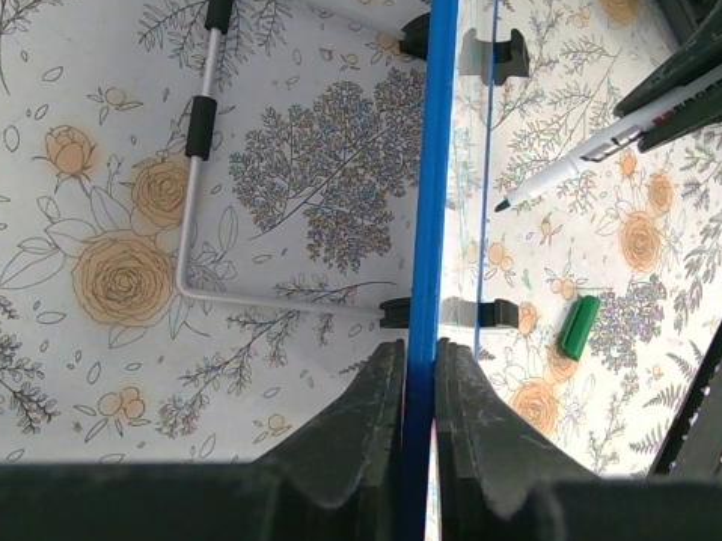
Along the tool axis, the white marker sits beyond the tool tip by 5 in.
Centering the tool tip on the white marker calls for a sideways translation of 3 in right.
